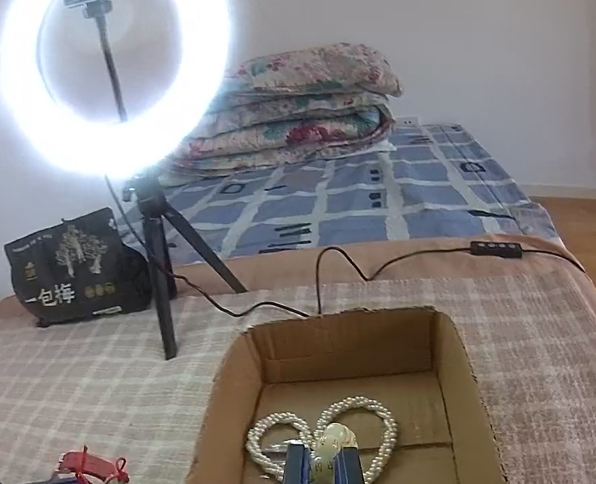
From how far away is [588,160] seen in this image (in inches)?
55.21

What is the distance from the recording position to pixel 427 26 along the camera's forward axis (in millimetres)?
1337

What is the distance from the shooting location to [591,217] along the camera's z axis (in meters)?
1.304

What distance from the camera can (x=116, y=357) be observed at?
17.78 inches

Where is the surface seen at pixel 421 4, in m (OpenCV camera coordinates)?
(0.424, -0.908, 1.302)

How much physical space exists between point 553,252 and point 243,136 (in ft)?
2.897

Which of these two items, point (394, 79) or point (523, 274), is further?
point (394, 79)

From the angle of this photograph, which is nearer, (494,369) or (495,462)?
(495,462)

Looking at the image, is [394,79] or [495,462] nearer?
[495,462]

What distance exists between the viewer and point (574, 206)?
1.405m

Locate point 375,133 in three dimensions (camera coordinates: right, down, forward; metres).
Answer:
(0.208, -0.306, 1.109)

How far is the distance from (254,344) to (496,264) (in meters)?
0.318

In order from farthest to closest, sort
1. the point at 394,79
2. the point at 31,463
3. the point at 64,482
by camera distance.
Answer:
the point at 394,79, the point at 31,463, the point at 64,482

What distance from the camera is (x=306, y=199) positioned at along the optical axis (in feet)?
2.835

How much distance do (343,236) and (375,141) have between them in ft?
1.854

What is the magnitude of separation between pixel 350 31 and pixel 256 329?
139.2cm

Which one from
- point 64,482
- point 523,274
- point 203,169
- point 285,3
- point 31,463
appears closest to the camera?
point 64,482

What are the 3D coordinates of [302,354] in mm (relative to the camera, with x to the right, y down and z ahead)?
(4, 94, 339)

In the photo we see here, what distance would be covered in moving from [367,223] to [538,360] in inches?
16.17

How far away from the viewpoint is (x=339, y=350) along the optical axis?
334 millimetres

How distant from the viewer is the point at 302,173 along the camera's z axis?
3.456ft

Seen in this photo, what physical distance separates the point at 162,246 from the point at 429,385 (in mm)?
315

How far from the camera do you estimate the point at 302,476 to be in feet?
0.309
